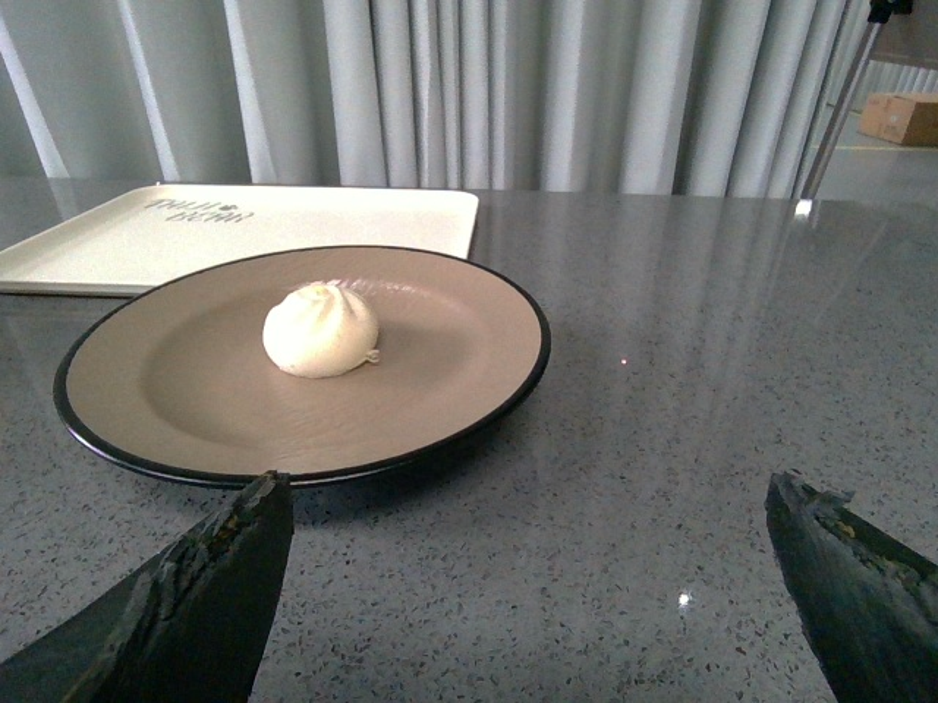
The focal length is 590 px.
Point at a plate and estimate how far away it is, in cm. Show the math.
Pixel: (170, 388)
Edge pixels: (60, 413), (545, 322)
Size in the image = sqrt((545 - 60)^2 + (413 - 322)^2) = 493 px
Physical size: about 20.9 cm
Distance = focal length * physical size / size in the image = 590 * 20.9 / 493 = 25.0 cm
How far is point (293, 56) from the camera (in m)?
0.658
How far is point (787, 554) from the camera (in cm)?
9.4
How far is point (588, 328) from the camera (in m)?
0.391
